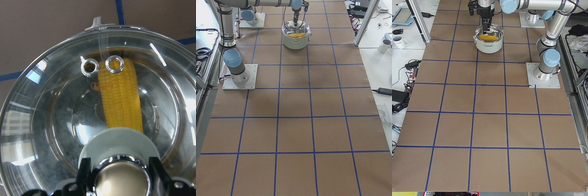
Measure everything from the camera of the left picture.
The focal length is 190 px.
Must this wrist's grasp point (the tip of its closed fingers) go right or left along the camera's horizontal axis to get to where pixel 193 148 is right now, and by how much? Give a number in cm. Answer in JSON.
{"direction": "right", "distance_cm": 9.8}

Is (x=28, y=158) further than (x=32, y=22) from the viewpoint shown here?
No

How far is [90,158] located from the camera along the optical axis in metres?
0.15

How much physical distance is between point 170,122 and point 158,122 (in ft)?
0.06

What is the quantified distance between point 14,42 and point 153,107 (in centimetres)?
24.7

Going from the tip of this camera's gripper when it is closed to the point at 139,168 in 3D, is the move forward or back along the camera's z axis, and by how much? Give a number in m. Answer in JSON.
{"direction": "back", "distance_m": 0.025}

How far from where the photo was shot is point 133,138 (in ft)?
0.52

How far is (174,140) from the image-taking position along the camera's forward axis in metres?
0.25

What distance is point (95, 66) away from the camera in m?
0.22

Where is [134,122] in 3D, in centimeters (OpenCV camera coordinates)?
(4.6, 3.1, 23.5)

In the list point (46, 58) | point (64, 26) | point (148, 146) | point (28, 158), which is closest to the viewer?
point (148, 146)

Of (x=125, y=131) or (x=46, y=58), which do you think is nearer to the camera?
(x=125, y=131)

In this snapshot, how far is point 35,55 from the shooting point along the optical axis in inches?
12.60

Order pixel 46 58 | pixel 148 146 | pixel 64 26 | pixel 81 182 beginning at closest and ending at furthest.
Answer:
pixel 81 182, pixel 148 146, pixel 46 58, pixel 64 26

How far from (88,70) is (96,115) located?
8.9cm

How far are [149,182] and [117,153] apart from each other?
0.03 meters

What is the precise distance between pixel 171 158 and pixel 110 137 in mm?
135

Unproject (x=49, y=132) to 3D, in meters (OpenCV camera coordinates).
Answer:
(-0.061, 0.044, 0.242)

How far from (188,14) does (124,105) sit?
197 millimetres

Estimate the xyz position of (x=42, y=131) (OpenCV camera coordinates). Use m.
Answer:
(-0.067, 0.041, 0.231)

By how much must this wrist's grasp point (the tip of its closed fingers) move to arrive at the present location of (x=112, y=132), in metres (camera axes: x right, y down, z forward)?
(-0.006, -0.030, 0.001)

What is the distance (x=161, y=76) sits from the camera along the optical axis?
236 mm

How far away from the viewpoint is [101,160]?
0.14m

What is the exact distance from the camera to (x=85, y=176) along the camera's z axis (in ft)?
0.41

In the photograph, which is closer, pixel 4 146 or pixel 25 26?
pixel 4 146

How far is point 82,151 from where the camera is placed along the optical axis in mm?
158

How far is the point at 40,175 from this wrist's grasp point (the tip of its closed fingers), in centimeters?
11.2
